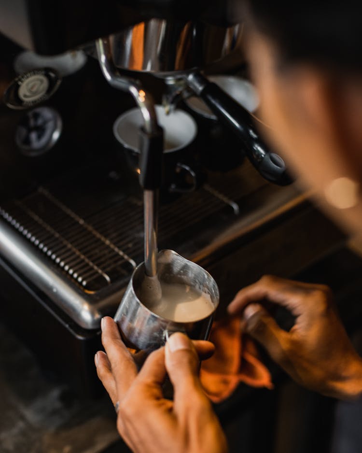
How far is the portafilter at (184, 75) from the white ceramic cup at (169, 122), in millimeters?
That's roughly 149 mm.

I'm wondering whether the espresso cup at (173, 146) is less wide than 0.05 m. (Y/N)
N.

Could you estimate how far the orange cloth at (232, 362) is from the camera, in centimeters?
Approximately 91.8 cm.

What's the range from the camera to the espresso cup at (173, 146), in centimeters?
Approximately 99.0 cm.

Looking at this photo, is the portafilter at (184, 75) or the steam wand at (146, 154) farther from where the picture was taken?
Probably the portafilter.

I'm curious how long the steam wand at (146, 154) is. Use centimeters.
I'd say 20.9 cm.

